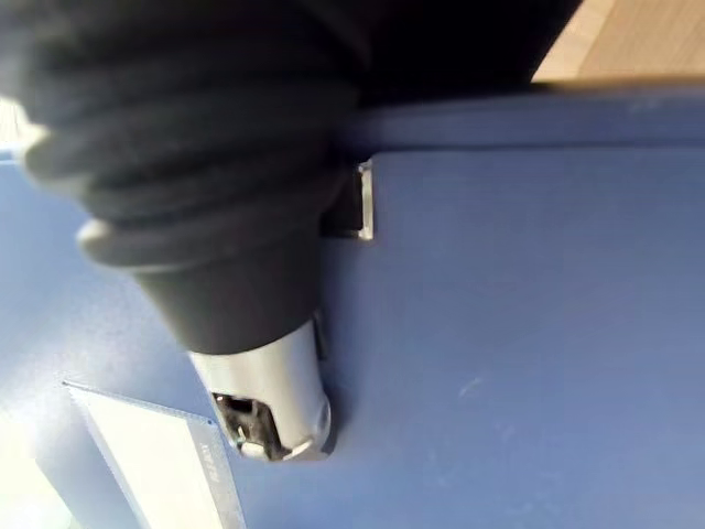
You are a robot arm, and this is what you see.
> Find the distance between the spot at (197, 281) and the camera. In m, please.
Around 0.070 metres.
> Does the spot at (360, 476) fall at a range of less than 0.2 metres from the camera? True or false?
true
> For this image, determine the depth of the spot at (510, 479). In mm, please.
Somewhere near 100 millimetres.
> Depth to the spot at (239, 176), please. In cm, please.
About 6.1 centimetres from the camera.
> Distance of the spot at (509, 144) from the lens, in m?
I'd say 0.067 metres.
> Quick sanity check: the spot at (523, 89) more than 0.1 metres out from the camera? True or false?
false
